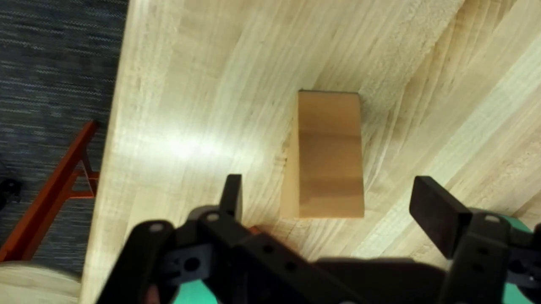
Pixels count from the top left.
* **nearest to cam (point (65, 226)|point (65, 86)):** Point (65, 86).
* **point (262, 104)/point (22, 35) farther from lens:** Point (22, 35).
* **3D dist point (42, 229) to point (65, 86):** 506 millimeters.
* **point (169, 120) depth:** 189 millimeters.
